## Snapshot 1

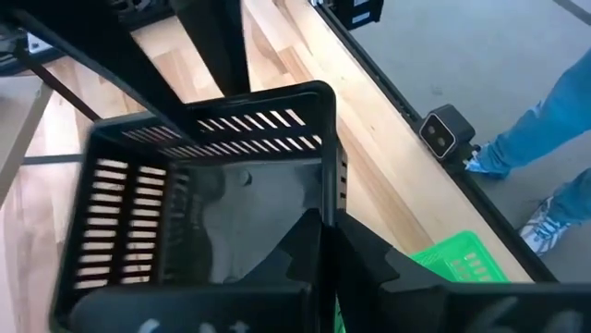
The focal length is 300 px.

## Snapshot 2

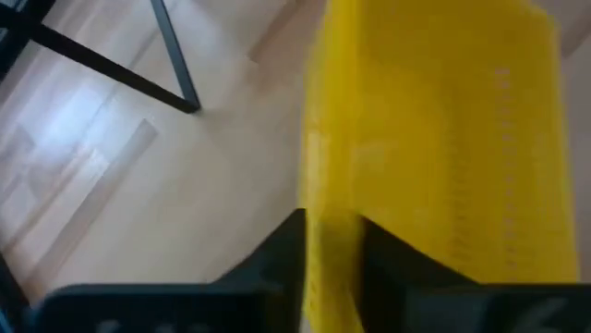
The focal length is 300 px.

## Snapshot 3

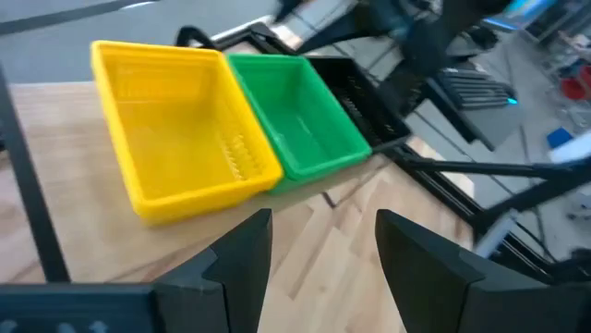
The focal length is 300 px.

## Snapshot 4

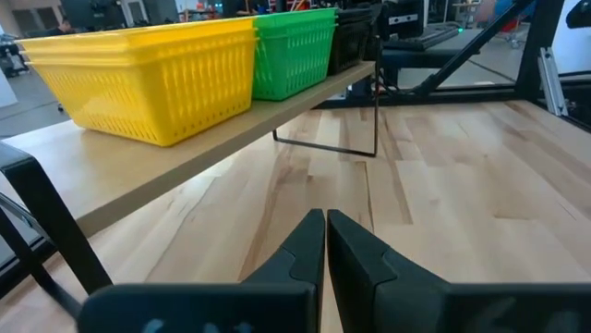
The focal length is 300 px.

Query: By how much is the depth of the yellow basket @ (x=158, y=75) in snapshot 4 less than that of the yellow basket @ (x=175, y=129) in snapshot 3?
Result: 11.9cm
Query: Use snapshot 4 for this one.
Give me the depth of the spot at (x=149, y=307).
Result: 3.5cm
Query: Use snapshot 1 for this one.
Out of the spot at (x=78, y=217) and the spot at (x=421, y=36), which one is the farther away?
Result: The spot at (x=421, y=36)
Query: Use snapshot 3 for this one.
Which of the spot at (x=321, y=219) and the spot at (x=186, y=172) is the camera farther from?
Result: The spot at (x=321, y=219)
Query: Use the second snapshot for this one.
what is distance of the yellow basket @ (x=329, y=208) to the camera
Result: 8.6cm
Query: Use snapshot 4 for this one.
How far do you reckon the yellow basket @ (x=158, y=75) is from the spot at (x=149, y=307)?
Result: 18.9cm
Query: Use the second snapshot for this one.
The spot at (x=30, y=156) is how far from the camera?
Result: 30.0cm
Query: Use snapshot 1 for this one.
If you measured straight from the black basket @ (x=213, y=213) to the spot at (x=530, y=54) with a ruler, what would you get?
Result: 192.9cm
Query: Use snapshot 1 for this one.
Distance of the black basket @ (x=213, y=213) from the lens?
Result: 17.1cm
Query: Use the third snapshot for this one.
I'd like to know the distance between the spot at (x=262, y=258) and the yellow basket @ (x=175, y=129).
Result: 26.0cm
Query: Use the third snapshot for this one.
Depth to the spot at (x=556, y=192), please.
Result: 60.1cm
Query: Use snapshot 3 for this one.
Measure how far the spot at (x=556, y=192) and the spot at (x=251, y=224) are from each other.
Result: 74.2cm
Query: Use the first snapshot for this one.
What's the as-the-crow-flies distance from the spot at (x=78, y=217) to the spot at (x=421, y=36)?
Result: 182.0cm
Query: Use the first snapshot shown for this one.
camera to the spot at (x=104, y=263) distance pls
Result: 16.0cm
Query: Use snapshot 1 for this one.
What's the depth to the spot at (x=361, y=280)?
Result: 6.7cm
